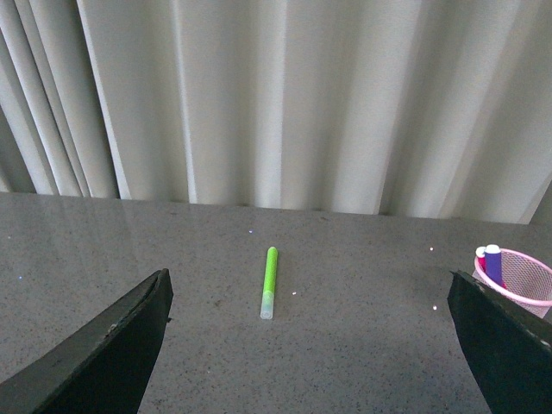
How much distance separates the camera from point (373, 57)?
0.525 m

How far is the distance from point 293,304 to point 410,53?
40.6cm

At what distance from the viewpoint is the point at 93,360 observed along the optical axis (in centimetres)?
6.4

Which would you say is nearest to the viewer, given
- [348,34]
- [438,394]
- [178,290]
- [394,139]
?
[438,394]

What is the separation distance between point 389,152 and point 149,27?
1.452 ft

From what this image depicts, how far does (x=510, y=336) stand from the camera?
7.7 cm

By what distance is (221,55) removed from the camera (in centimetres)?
54.2

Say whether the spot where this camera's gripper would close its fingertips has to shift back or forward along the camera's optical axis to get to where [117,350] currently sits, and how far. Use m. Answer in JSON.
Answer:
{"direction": "back", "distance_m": 0.030}

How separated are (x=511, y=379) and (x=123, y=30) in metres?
0.610

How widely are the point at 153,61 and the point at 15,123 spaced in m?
0.278

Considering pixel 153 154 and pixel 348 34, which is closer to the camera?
pixel 348 34

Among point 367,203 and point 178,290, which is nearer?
point 178,290

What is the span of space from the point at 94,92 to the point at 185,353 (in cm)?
45.3

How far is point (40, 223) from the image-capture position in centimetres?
60.0

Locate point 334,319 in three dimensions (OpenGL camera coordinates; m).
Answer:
(0.075, -0.138, -0.441)

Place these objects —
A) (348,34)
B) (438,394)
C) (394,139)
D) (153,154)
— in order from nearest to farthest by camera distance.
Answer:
(438,394), (348,34), (394,139), (153,154)

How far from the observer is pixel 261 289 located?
0.482 metres

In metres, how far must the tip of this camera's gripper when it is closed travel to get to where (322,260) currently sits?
0.447

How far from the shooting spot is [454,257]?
0.566m

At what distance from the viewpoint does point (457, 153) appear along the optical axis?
59.7cm

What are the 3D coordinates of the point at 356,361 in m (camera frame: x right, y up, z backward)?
(0.092, -0.171, -0.390)

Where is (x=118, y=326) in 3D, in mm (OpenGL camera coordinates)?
(-34, -24, -73)

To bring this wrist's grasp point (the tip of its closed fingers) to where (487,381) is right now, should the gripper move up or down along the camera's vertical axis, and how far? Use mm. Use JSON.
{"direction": "down", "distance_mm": 20}

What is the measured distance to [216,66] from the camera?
549 mm

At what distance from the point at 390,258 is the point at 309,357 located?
238 millimetres

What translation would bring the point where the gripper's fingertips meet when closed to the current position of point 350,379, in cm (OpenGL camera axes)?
(7.2, -16.1, -26.9)

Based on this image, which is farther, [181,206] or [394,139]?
[181,206]
